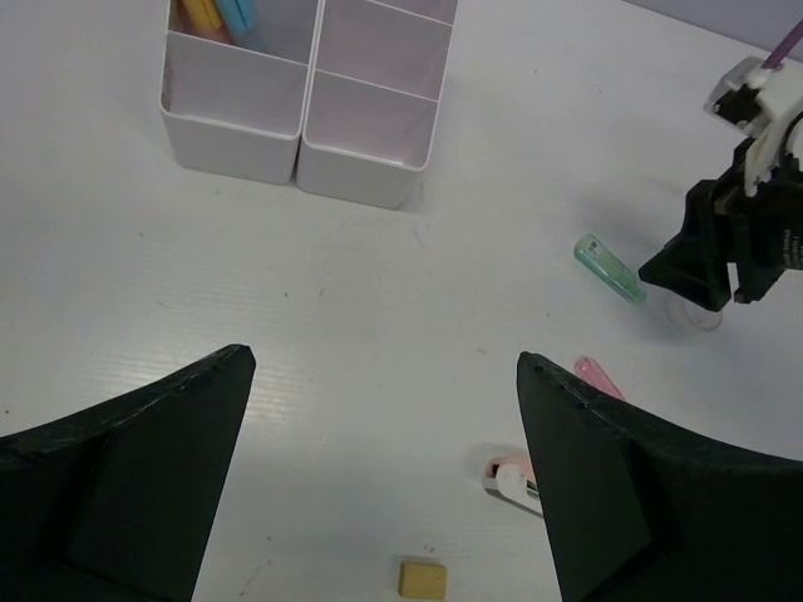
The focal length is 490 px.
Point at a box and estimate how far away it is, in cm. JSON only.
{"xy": [303, 119], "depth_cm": 34.0}
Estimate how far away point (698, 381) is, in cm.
48.0
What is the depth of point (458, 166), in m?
0.462
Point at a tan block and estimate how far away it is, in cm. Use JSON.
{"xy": [424, 577], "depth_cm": 35.4}
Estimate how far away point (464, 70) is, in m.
0.492
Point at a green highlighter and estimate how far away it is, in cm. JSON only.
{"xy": [609, 266], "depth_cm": 47.0}
